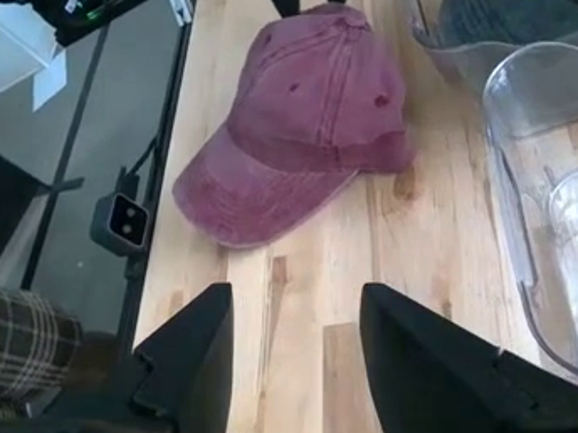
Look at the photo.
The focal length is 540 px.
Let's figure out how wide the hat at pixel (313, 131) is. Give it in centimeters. Around 13.9 centimetres.
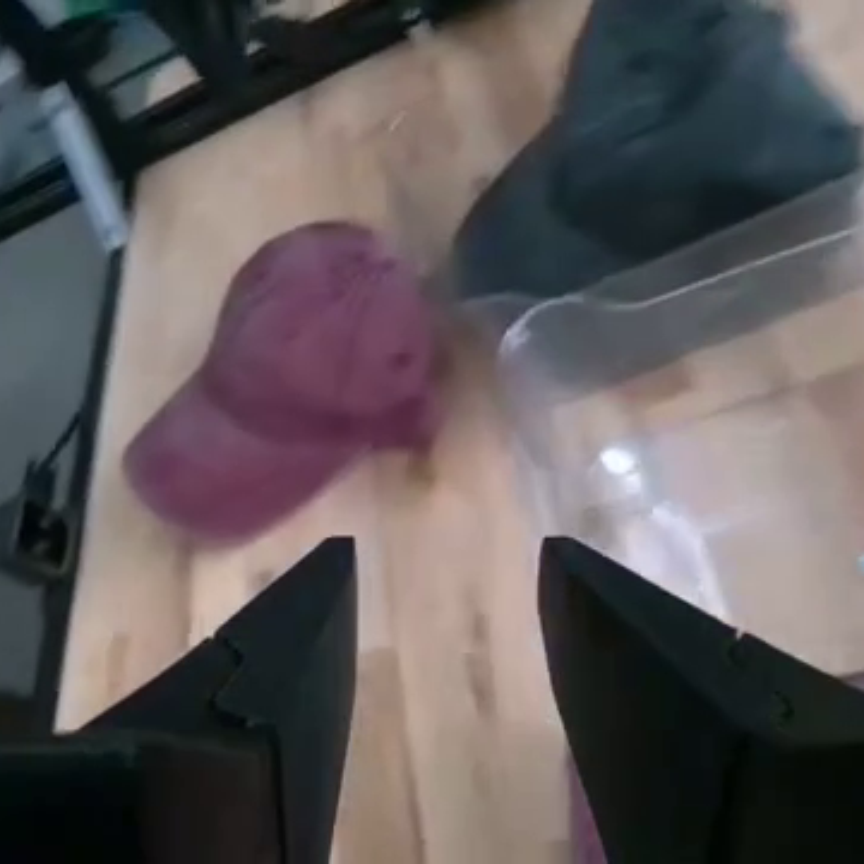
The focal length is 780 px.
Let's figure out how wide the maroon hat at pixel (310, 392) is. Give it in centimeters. Around 13.5 centimetres.
